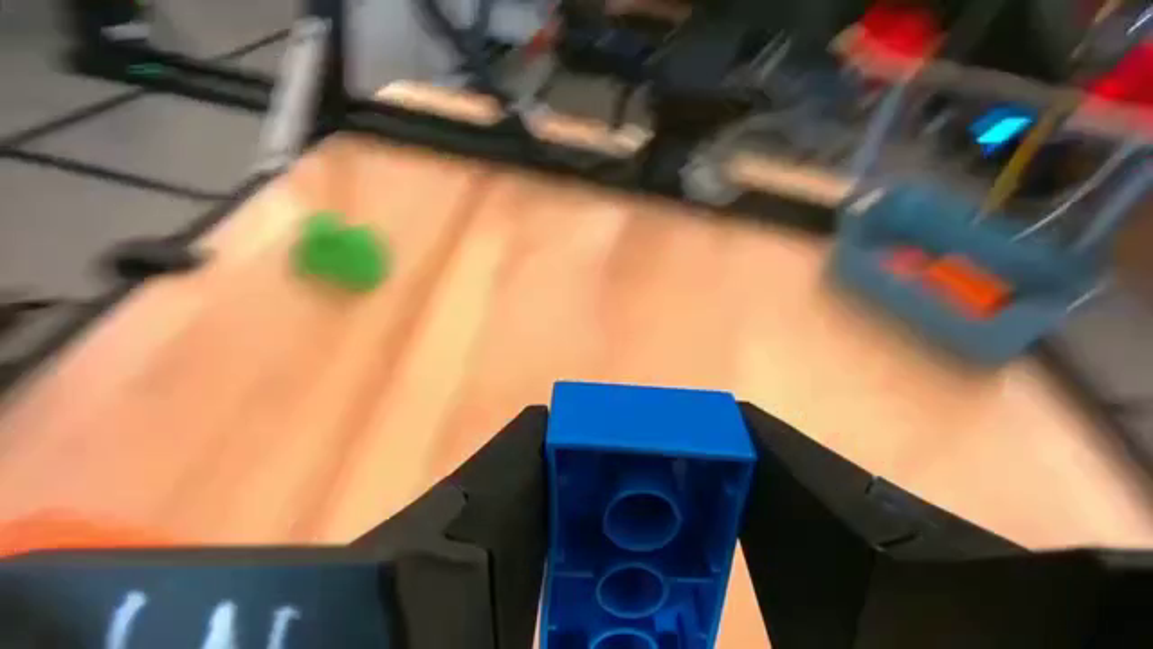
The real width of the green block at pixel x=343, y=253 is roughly 6.1 cm.
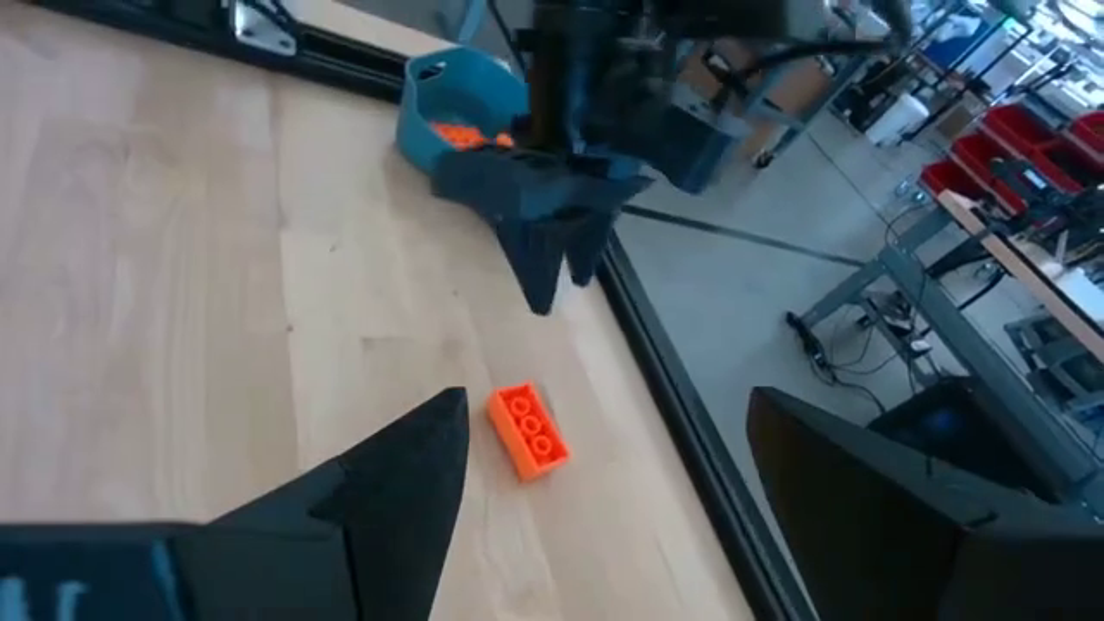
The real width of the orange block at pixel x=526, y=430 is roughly 3.9 cm.
